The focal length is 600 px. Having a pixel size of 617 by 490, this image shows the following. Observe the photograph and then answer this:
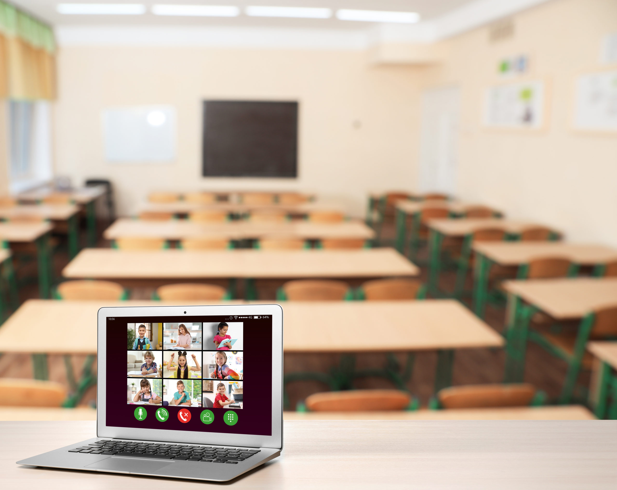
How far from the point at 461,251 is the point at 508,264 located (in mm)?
1514

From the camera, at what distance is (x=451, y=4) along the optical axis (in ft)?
25.7

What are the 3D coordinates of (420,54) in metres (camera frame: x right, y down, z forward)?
(1.77, -3.00, 9.46)

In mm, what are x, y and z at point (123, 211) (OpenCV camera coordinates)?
(-3260, -597, 10586)

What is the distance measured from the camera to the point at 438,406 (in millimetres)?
2367

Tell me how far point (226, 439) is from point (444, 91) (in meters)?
9.55

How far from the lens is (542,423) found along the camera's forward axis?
3.45 ft

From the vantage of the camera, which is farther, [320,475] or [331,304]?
[331,304]

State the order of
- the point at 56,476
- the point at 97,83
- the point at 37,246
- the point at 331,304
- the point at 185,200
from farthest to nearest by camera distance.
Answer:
the point at 97,83 > the point at 185,200 > the point at 37,246 > the point at 331,304 > the point at 56,476

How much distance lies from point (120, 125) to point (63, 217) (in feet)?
14.3

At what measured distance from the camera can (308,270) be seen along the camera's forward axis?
419cm

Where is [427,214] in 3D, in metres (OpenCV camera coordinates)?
(1.41, -0.37, 7.13)

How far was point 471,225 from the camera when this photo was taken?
6.18m

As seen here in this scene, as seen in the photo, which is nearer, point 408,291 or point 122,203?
point 408,291

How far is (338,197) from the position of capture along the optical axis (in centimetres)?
1091

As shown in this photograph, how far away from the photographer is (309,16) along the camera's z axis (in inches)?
346

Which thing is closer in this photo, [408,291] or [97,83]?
[408,291]

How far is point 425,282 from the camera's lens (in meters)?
6.80

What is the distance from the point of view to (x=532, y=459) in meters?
0.92

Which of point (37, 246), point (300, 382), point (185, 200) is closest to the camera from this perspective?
point (300, 382)

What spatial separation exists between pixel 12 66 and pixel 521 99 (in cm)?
658

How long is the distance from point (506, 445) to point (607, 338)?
307 cm

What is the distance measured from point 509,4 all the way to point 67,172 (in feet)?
24.7
